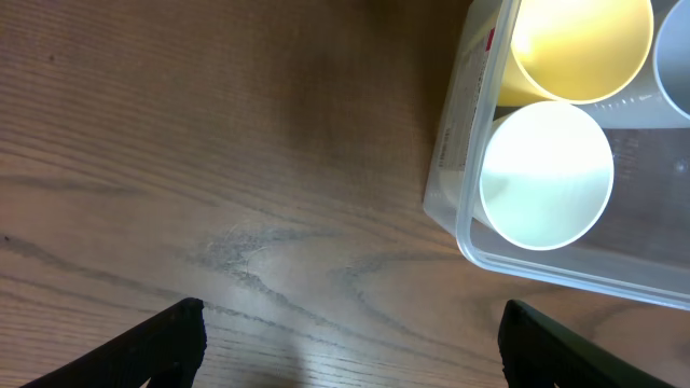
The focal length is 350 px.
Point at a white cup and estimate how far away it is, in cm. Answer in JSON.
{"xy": [542, 195], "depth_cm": 18.9}
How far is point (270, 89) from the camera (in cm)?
24.8
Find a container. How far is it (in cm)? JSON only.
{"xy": [626, 262], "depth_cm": 29.2}
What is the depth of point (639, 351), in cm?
30.4
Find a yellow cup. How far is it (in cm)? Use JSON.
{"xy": [580, 43], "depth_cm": 21.6}
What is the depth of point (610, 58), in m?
0.199
